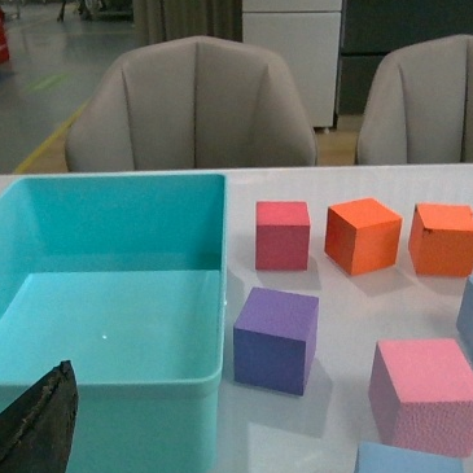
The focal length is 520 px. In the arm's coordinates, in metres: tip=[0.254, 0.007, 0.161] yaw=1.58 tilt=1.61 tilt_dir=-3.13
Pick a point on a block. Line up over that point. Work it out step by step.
Block: at (426, 395)
Where the gripper would land: below the picture
Offset right in the picture ≈ 0.128 m
Offset up in the picture ≈ 0.174 m
Picture right, in the arm's axes = (cos(yaw), sin(yaw)) = (cos(1.58), sin(1.58)) = (-0.009, 1.000)
Picture up, in the arm's axes = (-sin(yaw), cos(yaw)) = (-1.000, -0.009)
Move = offset right × picture right + offset up × picture up = 0.128 × (-0.009, 1.000) + 0.174 × (-1.000, -0.009) = (-0.175, 0.126) m
Target = tip + move = (0.254, 0.007) + (-0.175, 0.126) = (0.079, 0.133) m
Distance to move = √((-0.175)² + 0.126²) = 0.216 m
Lined up already (within 0.02 m)? 0.216 ≥ 0.02, so no
